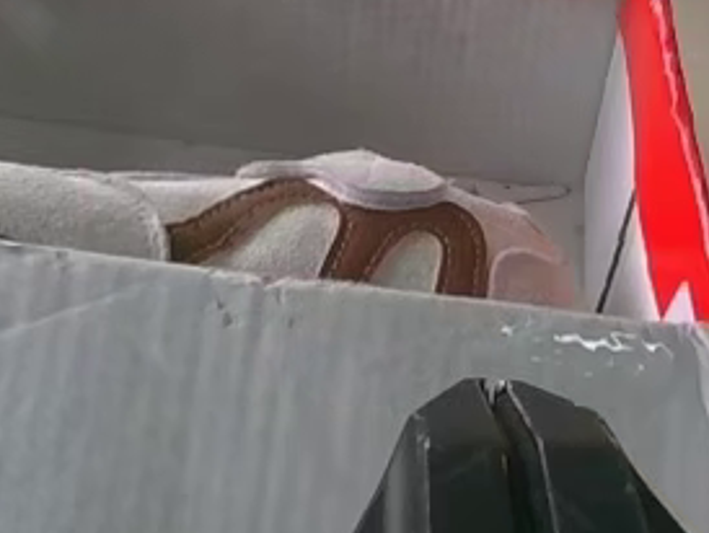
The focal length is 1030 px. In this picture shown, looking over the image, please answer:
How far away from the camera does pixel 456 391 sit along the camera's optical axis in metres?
0.09

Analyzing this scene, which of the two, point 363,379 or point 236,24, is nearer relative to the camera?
point 363,379

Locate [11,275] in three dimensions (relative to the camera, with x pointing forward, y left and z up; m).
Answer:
(0.126, 0.041, -0.001)

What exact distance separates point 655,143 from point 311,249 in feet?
0.28

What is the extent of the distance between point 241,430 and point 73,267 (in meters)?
0.03

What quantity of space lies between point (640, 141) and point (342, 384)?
0.14m

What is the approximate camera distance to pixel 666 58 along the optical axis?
217mm

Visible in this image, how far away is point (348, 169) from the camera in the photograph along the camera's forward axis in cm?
19.2

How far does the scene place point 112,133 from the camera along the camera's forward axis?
30.2 cm

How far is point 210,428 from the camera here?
0.388 ft

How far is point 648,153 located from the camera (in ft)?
0.73

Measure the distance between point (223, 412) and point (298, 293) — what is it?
1.7cm

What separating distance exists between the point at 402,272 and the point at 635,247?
0.237 feet

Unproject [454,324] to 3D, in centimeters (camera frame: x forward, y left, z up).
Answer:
(12.4, -1.2, -0.7)

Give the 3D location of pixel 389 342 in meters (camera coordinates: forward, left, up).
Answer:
(0.123, -0.004, -0.009)

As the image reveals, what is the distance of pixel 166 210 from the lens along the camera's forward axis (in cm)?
17.8

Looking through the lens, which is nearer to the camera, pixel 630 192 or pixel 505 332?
pixel 505 332

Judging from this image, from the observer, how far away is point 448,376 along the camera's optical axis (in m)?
0.12

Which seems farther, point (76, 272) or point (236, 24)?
point (236, 24)

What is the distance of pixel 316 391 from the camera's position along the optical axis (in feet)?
0.39

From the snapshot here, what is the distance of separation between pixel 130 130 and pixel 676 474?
21.9cm
